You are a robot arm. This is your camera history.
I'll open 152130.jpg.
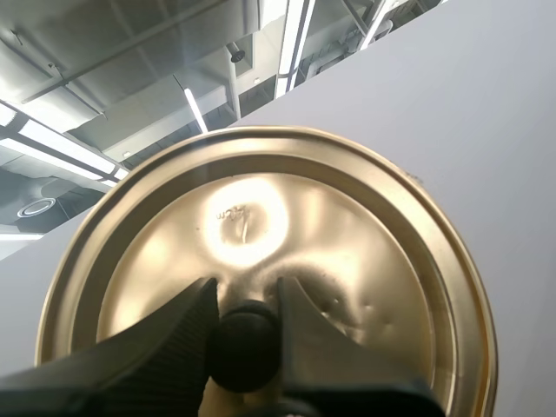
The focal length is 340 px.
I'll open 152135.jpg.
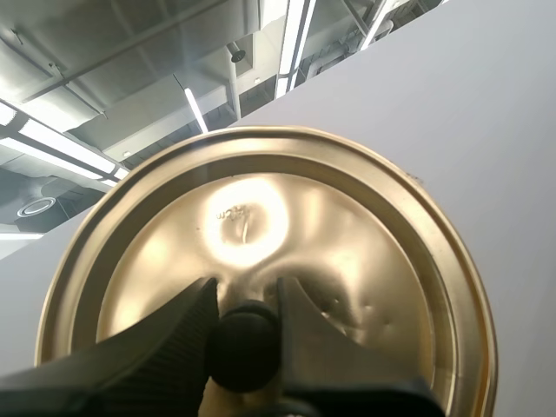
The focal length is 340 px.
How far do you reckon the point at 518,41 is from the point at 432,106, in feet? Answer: The distance is about 0.6 feet.
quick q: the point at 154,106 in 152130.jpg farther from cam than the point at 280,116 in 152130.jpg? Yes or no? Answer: Yes
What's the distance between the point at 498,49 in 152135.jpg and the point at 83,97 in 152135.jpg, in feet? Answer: ~6.0 feet
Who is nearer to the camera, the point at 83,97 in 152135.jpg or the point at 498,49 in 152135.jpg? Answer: The point at 498,49 in 152135.jpg, by the look of it.
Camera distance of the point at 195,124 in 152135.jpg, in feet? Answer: About 8.1 feet.
